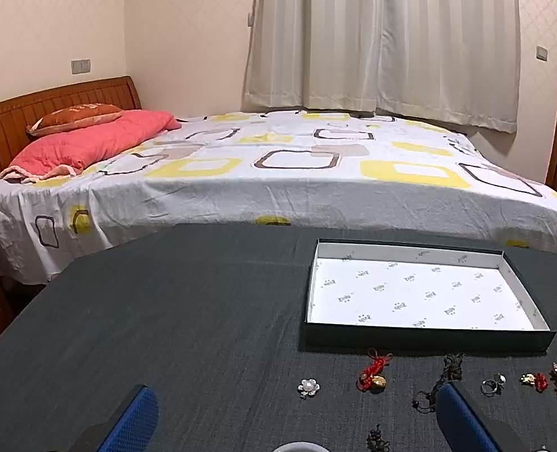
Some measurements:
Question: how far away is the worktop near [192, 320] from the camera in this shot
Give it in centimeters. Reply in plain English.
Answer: From the lens, the worktop near [192, 320] is about 43.4cm away.

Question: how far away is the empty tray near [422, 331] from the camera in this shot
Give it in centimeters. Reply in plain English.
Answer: From the lens, the empty tray near [422, 331] is about 34.4cm away.

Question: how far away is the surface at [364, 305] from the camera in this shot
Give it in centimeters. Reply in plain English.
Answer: From the lens, the surface at [364, 305] is about 44.3cm away.

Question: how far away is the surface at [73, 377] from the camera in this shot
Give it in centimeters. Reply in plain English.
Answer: From the lens, the surface at [73, 377] is about 33.5cm away.

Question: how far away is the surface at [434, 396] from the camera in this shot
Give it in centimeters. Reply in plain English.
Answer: From the lens, the surface at [434, 396] is about 28.8cm away.

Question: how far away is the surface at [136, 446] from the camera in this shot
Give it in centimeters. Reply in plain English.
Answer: From the lens, the surface at [136, 446] is about 8.3cm away.

